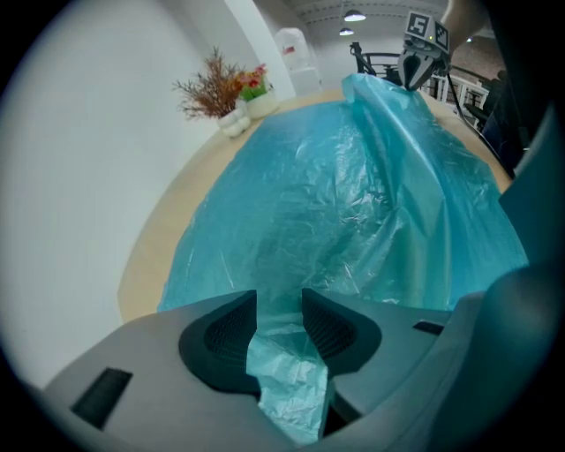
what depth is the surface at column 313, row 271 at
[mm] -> 109 millimeters
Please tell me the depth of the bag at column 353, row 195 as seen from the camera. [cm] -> 12.2 centimeters
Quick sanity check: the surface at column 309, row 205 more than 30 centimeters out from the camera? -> no
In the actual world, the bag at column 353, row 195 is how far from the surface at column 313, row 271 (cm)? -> 8.3 centimeters
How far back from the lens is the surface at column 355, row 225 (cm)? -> 11.3 centimeters
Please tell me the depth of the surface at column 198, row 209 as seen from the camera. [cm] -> 24.9 centimeters
